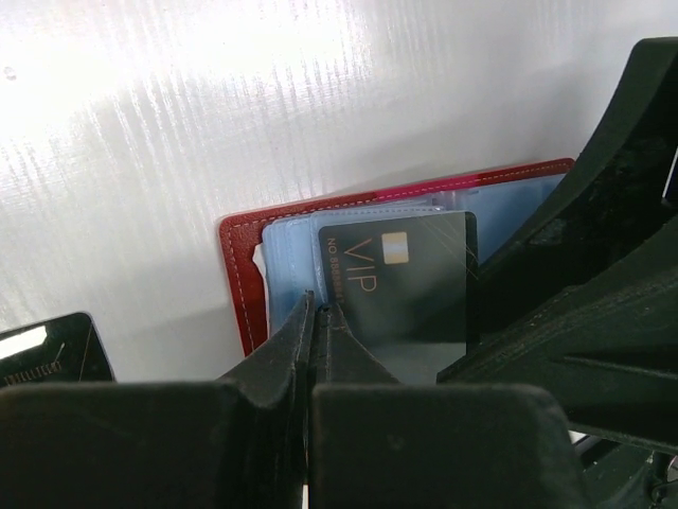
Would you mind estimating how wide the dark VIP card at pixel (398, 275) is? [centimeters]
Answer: Measured across, the dark VIP card at pixel (398, 275) comes to 5.4 cm.
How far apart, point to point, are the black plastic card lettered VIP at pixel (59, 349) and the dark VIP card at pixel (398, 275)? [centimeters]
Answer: Measured point to point, the black plastic card lettered VIP at pixel (59, 349) and the dark VIP card at pixel (398, 275) are 11.2 cm apart.
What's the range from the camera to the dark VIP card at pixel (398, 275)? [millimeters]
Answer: The dark VIP card at pixel (398, 275) has a depth from the camera of 147 mm.
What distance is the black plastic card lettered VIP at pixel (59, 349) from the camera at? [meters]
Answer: The black plastic card lettered VIP at pixel (59, 349) appears at a camera distance of 0.127 m.
